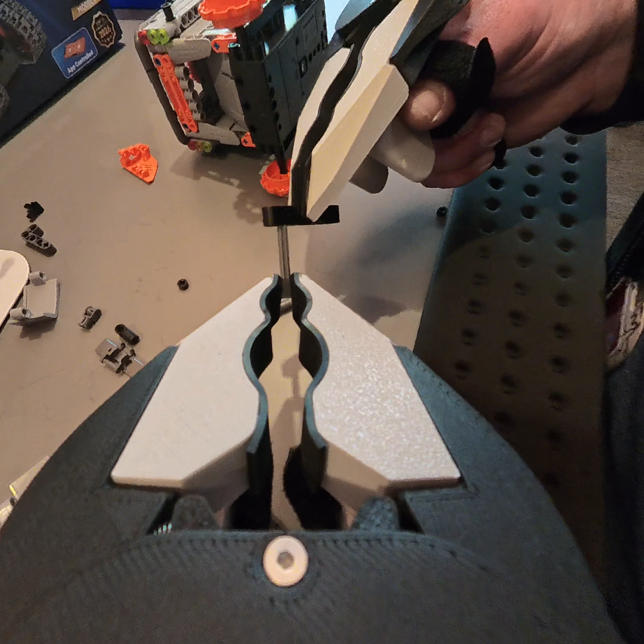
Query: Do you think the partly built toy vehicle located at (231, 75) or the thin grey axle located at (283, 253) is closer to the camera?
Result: the thin grey axle
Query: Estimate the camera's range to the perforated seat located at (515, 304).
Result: about 22.5 centimeters
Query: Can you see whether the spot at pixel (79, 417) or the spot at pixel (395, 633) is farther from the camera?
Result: the spot at pixel (79, 417)
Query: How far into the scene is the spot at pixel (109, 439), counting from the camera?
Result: about 6.7 centimeters
